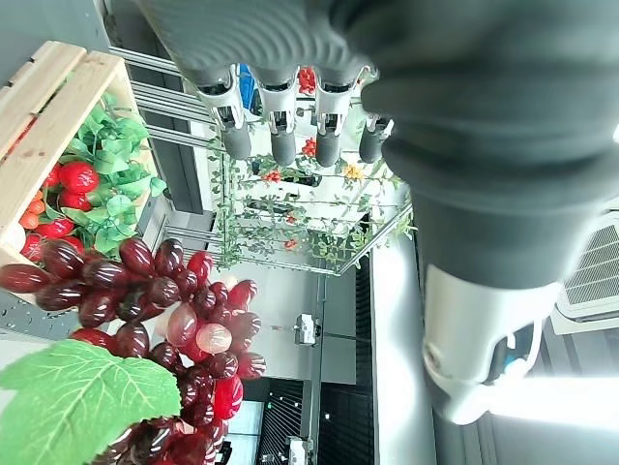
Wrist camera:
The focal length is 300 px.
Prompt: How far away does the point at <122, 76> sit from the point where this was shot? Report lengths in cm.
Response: about 60.4 cm

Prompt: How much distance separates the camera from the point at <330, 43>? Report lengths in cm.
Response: about 7.7 cm

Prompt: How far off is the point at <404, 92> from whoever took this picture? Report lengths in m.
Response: about 0.061 m

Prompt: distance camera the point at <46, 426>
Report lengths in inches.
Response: about 5.1 in

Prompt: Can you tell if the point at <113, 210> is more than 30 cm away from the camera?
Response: yes

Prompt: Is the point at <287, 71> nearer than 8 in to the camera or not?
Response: yes

